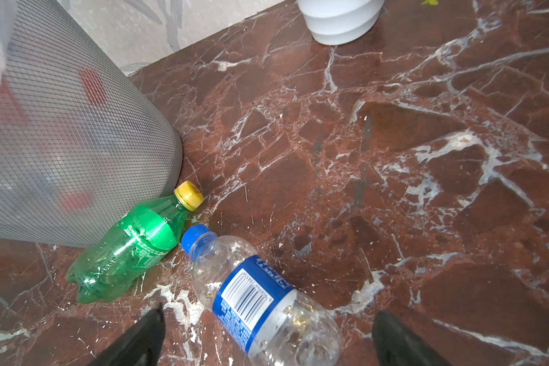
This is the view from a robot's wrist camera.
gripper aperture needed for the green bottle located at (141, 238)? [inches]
2.3
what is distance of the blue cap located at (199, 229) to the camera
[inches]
8.4
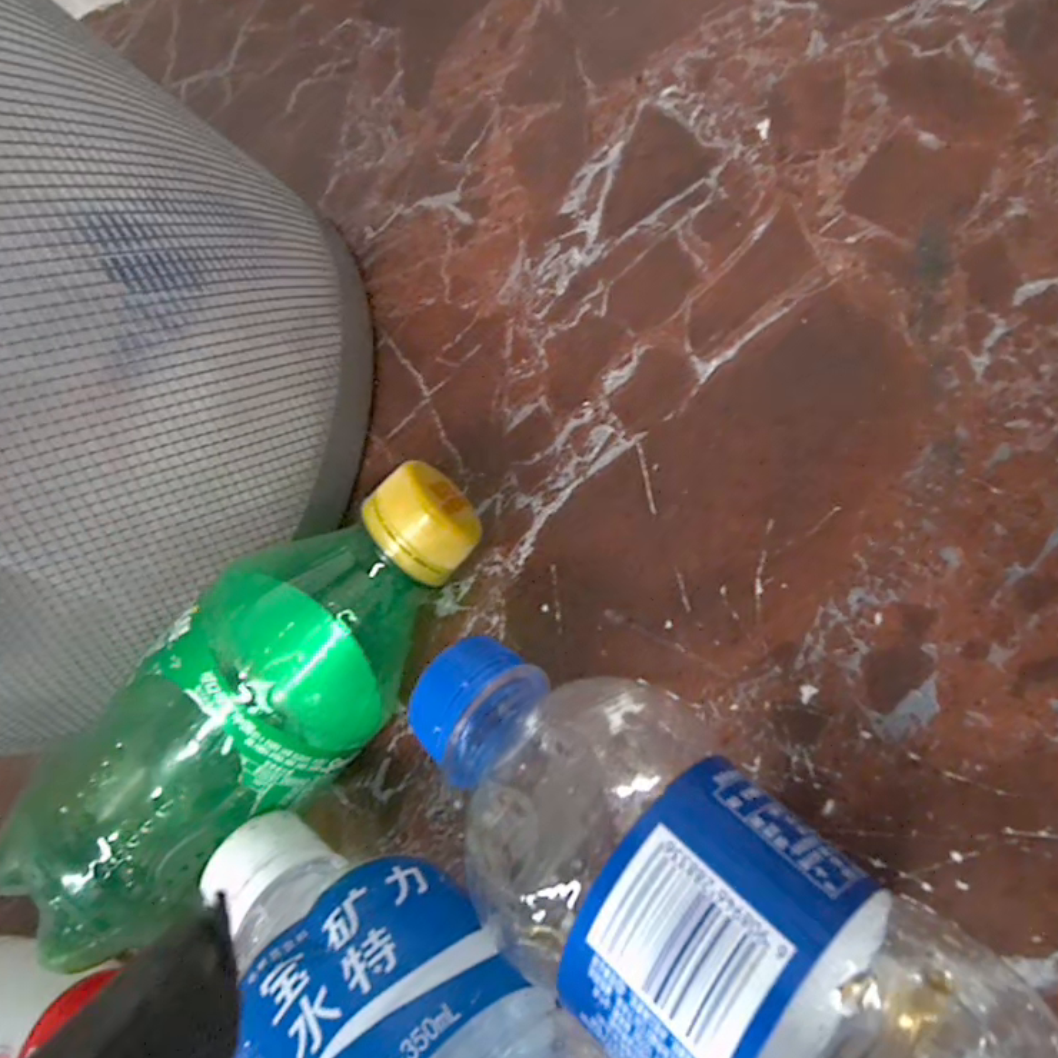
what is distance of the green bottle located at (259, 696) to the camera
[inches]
9.8
